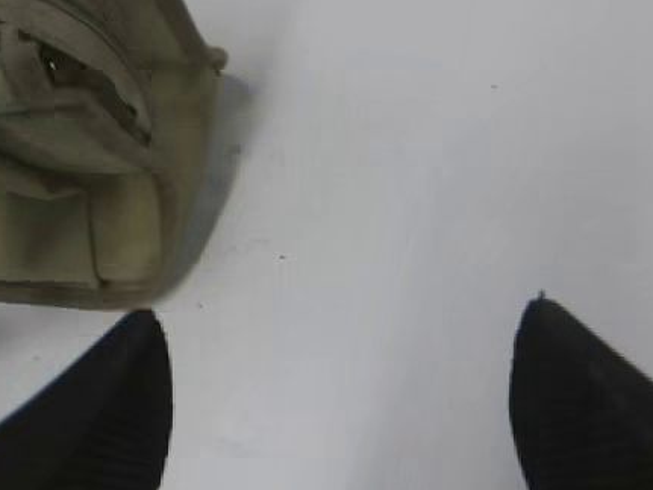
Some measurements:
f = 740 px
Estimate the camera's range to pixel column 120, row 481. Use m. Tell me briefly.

I'd estimate 0.100 m.

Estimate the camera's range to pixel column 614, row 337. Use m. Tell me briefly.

I'd estimate 0.356 m.

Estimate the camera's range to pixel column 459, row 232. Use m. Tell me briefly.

I'd estimate 0.384 m.

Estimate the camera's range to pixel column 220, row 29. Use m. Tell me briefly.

I'd estimate 0.454 m.

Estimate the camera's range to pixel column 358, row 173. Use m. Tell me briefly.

I'd estimate 0.404 m.

